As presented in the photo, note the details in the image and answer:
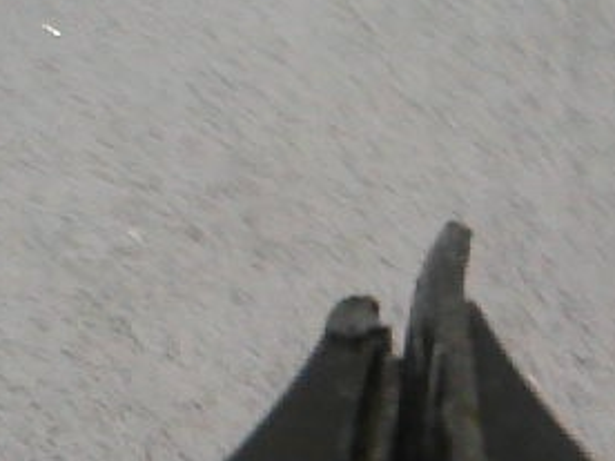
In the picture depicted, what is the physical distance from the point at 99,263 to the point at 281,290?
73 mm

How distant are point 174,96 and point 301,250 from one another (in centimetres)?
11.3

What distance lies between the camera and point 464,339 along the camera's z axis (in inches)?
4.27

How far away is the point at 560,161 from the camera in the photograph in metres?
0.391

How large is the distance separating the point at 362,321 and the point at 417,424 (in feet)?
0.045

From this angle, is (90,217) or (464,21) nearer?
(90,217)

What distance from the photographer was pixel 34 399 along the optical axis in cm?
37.3

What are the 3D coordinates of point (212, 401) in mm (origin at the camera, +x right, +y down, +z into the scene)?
(-29, 53, 356)

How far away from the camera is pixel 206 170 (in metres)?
0.430

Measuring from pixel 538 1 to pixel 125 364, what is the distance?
0.227 meters

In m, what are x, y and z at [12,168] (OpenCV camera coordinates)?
(-0.118, -0.026, 0.457)

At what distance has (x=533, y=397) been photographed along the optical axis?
0.319ft

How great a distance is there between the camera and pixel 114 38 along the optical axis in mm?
505

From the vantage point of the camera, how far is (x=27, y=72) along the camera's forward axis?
0.501m

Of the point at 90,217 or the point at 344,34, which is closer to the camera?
the point at 90,217

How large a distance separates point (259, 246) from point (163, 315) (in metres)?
0.041

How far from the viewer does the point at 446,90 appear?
0.431 m

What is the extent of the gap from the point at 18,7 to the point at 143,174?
0.154m

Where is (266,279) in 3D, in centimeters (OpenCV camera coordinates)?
(-1.4, 1.7, 38.5)

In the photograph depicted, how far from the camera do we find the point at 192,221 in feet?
1.355
